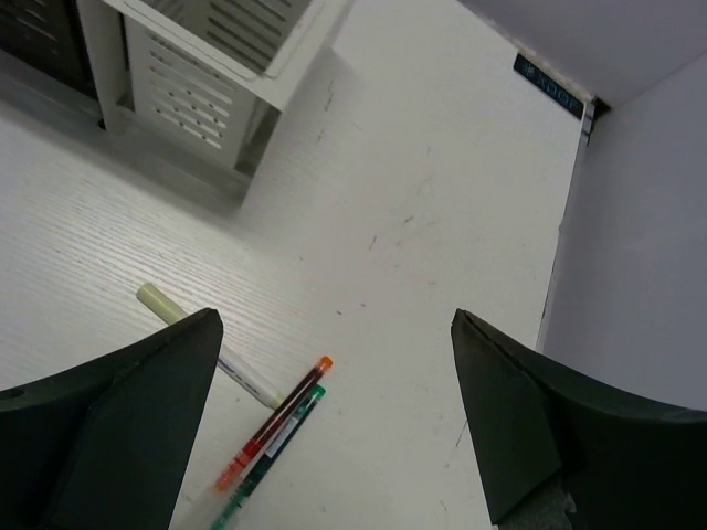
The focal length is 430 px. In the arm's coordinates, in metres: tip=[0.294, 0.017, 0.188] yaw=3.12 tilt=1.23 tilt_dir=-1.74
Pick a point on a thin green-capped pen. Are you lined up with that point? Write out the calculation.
Thin green-capped pen: pixel (293, 424)
Where the gripper would land if lowered vertically: (251, 364)
Gap right in the picture ≈ 0.032 m
Gap up in the picture ≈ -0.039 m
Picture right, in the arm's axes = (cos(yaw), sin(yaw)) = (cos(3.12), sin(3.12)) = (-1.000, 0.022)
Picture up, in the arm's axes = (-sin(yaw), cos(yaw)) = (-0.022, -1.000)
Move = gap right × picture right + gap up × picture up = 0.032 × (-1.000, 0.022) + (-0.039) × (-0.022, -1.000) = (-0.031, 0.040) m
Goal = tip + move = (0.294, 0.017) + (-0.031, 0.040) = (0.263, 0.057) m
Length of the move = √((-0.031)² + 0.040²) = 0.051 m
Lined up (within 0.02 m)? 0.051 ≥ 0.02, so no
